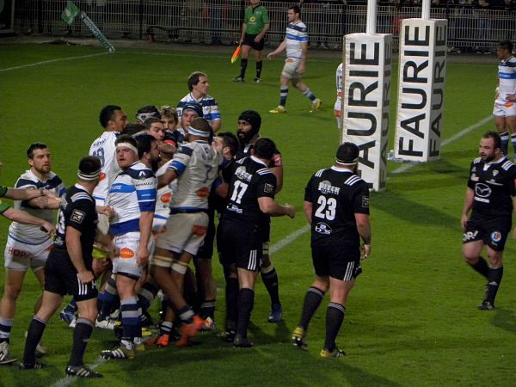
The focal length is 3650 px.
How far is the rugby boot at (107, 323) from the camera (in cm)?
3335.0
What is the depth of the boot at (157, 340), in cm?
3245.0
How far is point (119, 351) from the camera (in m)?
31.395
